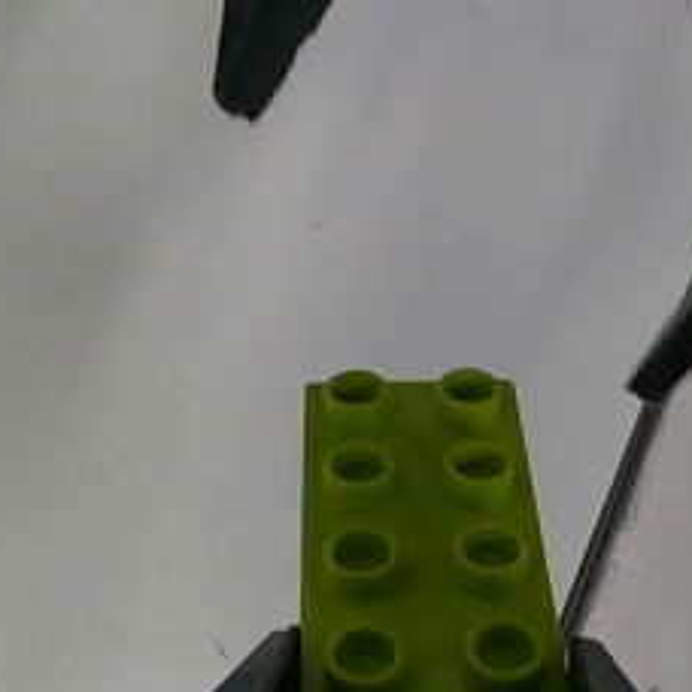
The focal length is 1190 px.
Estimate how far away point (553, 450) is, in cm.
43.4
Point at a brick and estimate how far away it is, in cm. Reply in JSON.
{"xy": [423, 587], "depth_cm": 14.3}
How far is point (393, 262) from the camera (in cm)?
41.2
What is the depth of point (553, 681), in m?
0.134
